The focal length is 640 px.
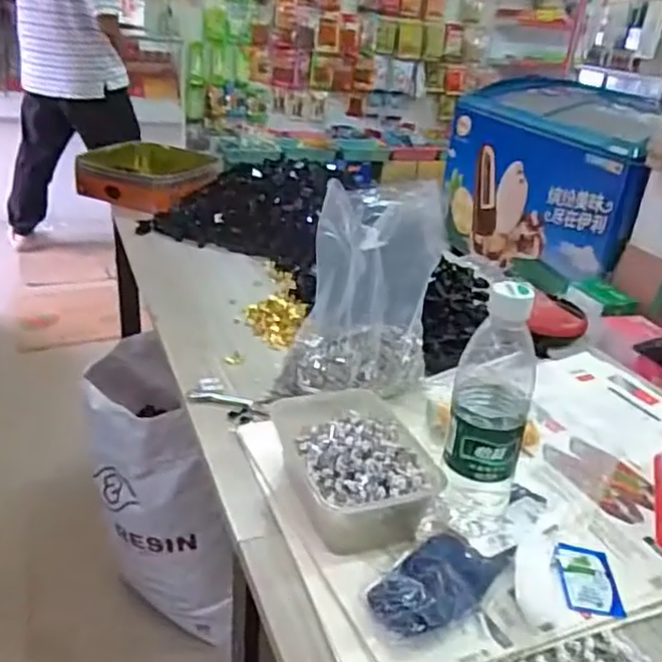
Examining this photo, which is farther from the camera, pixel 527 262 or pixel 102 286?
pixel 527 262

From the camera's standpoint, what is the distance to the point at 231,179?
1.227 m

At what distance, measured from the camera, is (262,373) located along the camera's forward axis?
2.587ft

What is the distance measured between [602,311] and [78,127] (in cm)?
209.0

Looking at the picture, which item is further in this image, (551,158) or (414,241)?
(551,158)

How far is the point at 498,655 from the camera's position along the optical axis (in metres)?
0.459

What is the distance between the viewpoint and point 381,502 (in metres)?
0.519

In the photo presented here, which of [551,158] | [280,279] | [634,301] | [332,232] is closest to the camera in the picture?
[332,232]

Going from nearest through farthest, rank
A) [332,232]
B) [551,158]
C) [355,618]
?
[355,618], [332,232], [551,158]

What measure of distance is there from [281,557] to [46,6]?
2253 mm

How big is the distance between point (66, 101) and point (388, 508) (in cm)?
240.9

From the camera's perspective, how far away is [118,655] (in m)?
1.285

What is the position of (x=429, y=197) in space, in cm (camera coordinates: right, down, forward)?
(10.5, -14.2, 68.1)

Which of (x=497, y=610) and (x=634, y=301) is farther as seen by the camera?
(x=634, y=301)

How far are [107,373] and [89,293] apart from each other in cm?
119.8

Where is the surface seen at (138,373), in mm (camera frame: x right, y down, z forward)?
(-368, 82, 1224)

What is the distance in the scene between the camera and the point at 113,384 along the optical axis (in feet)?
3.934

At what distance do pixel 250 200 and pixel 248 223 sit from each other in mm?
50

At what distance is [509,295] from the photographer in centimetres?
48.6

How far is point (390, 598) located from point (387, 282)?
328 mm

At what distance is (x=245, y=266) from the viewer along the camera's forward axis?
1.091 m

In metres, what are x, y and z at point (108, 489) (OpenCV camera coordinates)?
(-0.375, 0.268, 1.080)

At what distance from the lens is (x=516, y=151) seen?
2608 millimetres
